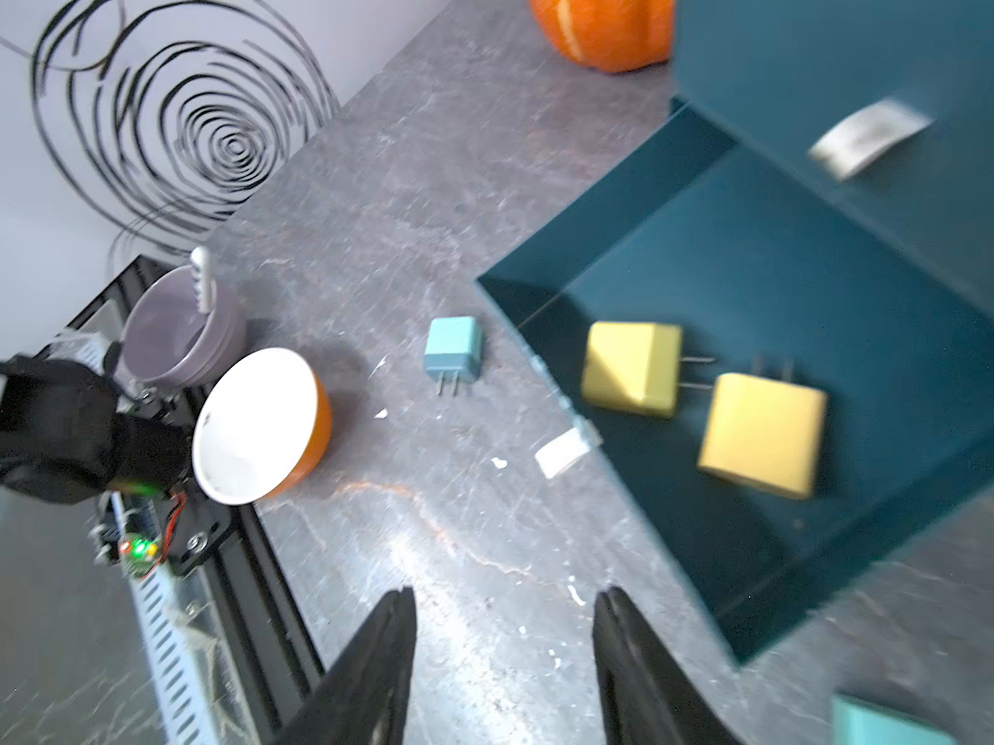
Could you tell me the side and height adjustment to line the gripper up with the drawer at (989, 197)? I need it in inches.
5.1 to the right; 3.0 up

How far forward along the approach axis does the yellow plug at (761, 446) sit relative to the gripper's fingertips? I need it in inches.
3.4

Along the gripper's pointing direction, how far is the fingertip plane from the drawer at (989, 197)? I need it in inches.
2.2

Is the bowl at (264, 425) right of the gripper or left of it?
left

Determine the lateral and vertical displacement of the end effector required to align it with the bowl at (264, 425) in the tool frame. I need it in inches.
8.5 to the left; 4.7 down

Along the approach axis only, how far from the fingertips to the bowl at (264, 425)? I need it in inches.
9.8

